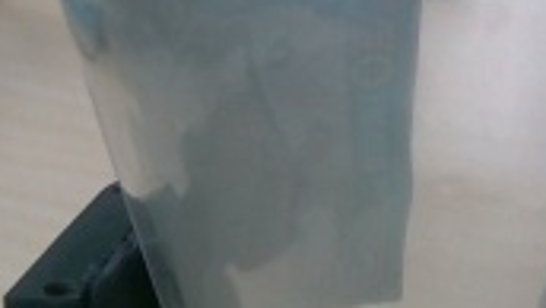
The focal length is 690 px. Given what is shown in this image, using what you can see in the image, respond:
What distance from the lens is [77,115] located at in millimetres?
285

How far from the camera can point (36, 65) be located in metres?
0.317

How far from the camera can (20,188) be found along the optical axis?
0.255 metres

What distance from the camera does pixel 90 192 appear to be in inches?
9.87

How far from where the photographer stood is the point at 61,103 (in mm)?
293

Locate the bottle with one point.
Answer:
(430, 80)

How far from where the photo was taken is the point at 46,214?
0.244 meters
